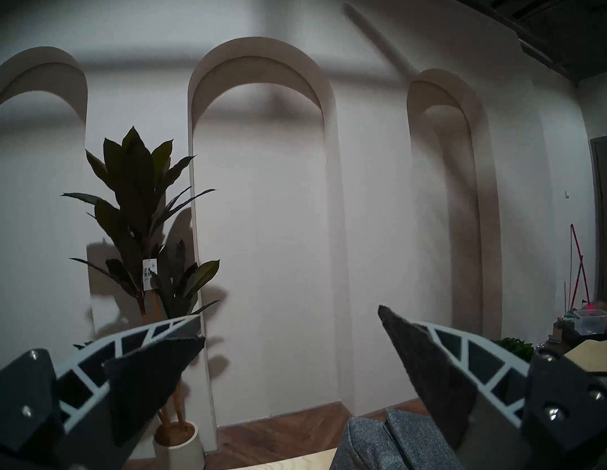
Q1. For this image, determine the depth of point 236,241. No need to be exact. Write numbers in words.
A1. Five feet.

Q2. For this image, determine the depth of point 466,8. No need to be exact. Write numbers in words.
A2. Six feet.

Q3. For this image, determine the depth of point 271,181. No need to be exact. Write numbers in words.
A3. Five feet.

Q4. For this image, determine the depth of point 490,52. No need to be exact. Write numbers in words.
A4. Six feet.

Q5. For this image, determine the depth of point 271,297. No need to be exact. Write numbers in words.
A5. Five feet.

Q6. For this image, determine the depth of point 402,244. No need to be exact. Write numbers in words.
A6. Five feet.

